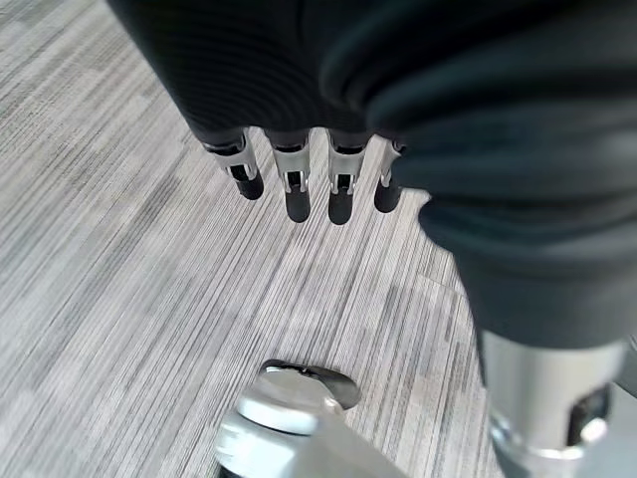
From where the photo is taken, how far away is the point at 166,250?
53.1 centimetres

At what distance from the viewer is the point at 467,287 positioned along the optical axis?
2.55 inches

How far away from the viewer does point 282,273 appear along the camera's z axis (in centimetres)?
58.5

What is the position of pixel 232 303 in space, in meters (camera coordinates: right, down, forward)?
(-0.163, 0.081, 0.542)

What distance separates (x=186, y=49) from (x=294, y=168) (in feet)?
0.262

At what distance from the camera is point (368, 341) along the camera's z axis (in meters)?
0.605

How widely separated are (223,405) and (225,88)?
1.730 feet

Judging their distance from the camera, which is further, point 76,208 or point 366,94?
point 76,208

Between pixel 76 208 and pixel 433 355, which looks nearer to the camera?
pixel 76 208

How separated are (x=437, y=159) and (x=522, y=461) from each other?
6.9cm

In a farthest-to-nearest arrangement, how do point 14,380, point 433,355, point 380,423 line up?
point 433,355, point 380,423, point 14,380

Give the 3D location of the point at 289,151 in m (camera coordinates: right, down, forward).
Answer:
(-0.014, -0.040, 0.118)

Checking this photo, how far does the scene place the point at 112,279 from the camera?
0.495 meters

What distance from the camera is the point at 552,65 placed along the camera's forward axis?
3.7 cm

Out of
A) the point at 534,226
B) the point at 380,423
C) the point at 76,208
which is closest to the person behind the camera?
the point at 534,226

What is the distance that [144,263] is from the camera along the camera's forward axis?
1.692ft

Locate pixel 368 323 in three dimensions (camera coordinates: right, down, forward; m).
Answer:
(0.084, 0.132, 0.615)

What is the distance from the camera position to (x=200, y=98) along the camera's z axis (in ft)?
0.256

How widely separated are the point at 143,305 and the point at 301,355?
0.891ft

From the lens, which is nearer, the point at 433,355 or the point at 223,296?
the point at 223,296

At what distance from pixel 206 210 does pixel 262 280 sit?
0.536ft

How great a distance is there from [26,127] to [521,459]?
2.425ft

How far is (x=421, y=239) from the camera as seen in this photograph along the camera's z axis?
71.6 centimetres
